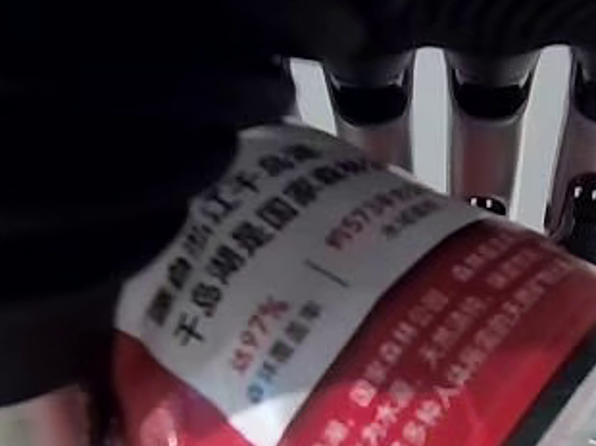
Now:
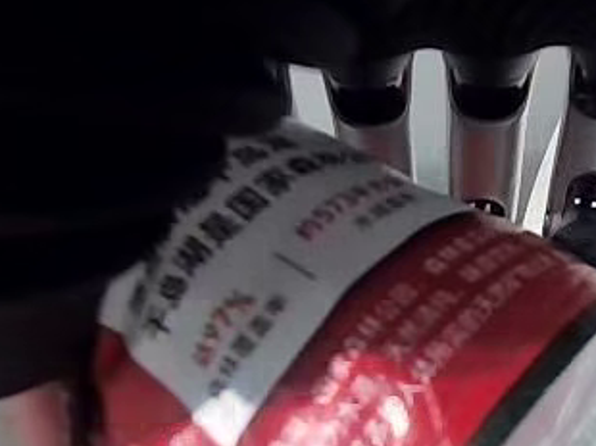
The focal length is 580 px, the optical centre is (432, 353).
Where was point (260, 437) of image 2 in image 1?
moved
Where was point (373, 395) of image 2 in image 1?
moved
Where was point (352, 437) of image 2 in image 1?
moved
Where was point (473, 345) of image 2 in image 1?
moved
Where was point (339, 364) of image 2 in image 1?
moved
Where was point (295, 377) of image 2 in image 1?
moved
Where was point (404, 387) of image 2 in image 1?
moved
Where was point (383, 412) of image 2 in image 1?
moved
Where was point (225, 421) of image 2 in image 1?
moved
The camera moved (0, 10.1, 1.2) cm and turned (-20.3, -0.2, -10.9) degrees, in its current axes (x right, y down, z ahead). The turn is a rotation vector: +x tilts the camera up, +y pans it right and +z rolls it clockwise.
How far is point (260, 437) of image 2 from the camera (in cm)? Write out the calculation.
In image 1: it moved, so can't triangulate
Depth: about 6.7 cm
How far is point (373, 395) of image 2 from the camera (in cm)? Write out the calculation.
In image 1: it moved, so can't triangulate
Depth: about 6.5 cm
